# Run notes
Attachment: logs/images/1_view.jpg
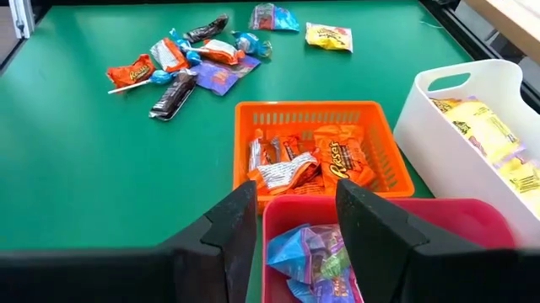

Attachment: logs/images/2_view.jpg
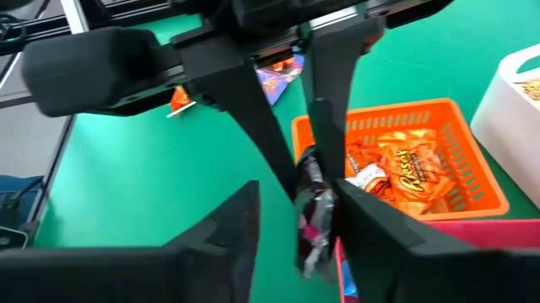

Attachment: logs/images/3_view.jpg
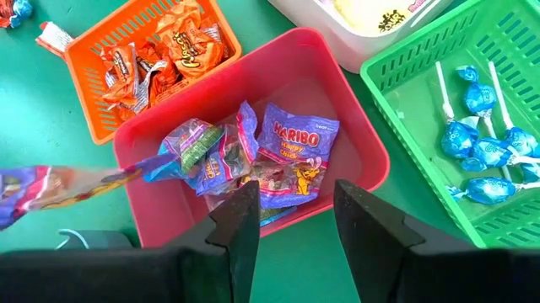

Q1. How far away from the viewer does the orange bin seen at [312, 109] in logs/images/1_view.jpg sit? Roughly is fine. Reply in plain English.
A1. Looks like 29 centimeters.

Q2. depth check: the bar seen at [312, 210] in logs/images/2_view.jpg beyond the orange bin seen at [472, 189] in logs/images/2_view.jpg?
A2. No

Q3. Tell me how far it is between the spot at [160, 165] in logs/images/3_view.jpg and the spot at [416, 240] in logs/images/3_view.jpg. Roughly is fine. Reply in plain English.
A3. roughly 20 centimeters

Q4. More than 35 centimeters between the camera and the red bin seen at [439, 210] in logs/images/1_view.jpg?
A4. No

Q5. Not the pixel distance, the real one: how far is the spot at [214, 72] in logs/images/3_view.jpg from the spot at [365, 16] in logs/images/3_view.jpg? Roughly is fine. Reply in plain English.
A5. I'd say 13 centimeters.

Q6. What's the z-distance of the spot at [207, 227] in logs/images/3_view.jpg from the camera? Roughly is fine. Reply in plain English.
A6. That's 7 centimeters.

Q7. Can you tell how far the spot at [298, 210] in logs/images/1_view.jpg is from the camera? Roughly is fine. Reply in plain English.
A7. It's 22 centimeters away.

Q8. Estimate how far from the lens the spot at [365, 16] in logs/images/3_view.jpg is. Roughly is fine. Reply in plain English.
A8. Maybe 22 centimeters.

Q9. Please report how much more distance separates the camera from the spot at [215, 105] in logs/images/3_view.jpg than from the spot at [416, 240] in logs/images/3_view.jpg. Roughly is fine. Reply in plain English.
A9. Estimated 19 centimeters.

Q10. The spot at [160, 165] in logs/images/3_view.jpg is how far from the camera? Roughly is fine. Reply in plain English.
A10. 22 centimeters or so.

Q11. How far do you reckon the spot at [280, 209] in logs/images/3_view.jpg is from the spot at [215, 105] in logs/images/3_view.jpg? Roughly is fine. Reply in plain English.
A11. About 11 centimeters, straight-line.

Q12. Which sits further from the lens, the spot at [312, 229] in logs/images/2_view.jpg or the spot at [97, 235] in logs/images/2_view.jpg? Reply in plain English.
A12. I'd go with the spot at [97, 235] in logs/images/2_view.jpg.

